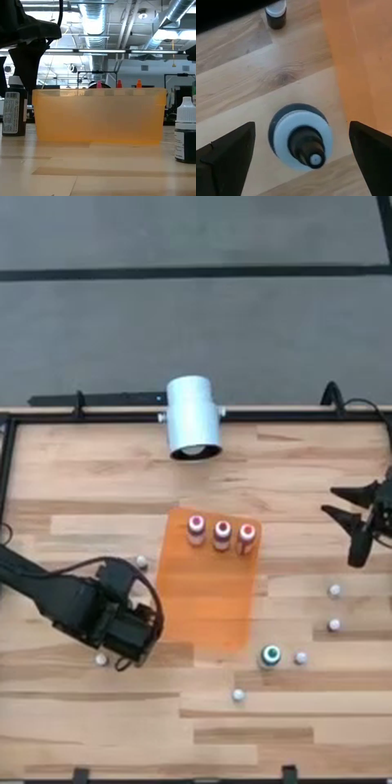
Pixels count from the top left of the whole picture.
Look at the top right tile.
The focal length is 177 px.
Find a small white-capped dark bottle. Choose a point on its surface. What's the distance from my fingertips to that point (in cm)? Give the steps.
Where the fingertips would meet: at (303, 130), depth ≈ 11.0 cm
Small white-capped dark bottle: at (276, 18), depth ≈ 15.1 cm
Ahead = object depth - fingertip depth = 15.1 - 11.0 = 4.1 cm
Right of the fingertips ≈ -2.0 cm
Down from the fingertips ≈ -8.9 cm
Total distance = √(ahead² + right² + down²) = √(4.1² + (-2.0)² + (-8.9)²) = 10.0 cm
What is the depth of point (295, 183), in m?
0.175
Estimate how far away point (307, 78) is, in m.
0.174
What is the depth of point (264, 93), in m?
0.174
